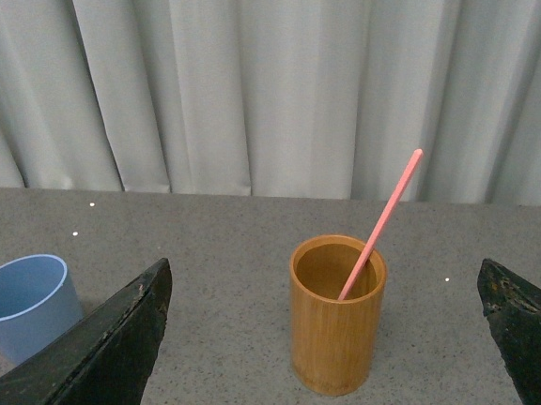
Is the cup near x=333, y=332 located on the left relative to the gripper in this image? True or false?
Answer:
false
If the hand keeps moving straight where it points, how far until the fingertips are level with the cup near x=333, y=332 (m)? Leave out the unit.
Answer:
0.124
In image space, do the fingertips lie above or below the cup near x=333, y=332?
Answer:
above
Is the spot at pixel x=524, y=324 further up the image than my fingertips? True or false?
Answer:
false
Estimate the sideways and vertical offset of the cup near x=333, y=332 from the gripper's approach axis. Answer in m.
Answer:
right 0.029; down 0.183
